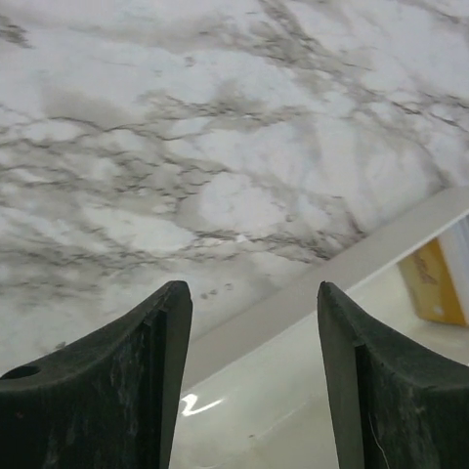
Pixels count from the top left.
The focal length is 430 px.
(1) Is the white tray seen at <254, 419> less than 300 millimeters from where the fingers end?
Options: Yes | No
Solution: Yes
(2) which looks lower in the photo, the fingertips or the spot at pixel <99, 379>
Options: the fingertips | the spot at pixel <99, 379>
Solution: the spot at pixel <99, 379>
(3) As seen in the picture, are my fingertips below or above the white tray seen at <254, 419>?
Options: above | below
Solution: above
